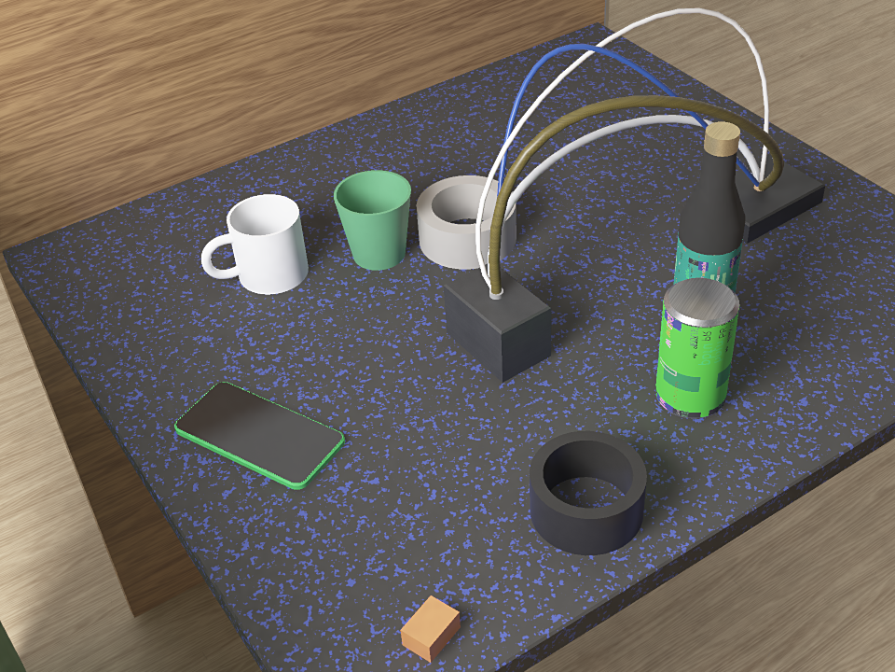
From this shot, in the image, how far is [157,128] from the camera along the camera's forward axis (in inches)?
54.79

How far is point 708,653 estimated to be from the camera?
5.691 ft

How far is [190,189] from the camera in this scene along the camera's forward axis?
1.438m

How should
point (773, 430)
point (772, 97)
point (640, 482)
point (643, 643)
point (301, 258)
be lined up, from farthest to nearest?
point (772, 97), point (643, 643), point (301, 258), point (773, 430), point (640, 482)

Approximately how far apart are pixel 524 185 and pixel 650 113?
38.9 centimetres

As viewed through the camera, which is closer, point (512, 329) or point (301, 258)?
point (512, 329)

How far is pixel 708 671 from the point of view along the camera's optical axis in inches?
67.44

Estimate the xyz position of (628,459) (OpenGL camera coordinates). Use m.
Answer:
(0.155, -0.105, -1.015)

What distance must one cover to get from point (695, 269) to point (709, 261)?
0.018 metres

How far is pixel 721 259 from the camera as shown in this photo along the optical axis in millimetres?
1112

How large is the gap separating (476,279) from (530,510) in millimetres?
252

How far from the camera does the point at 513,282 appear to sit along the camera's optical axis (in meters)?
1.170

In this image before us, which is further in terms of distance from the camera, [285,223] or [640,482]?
[285,223]

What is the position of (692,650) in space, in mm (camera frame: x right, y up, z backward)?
(358, -458, -1740)

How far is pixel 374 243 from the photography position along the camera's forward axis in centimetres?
127.0

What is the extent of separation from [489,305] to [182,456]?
1.060 ft

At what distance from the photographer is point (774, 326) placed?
3.942 ft
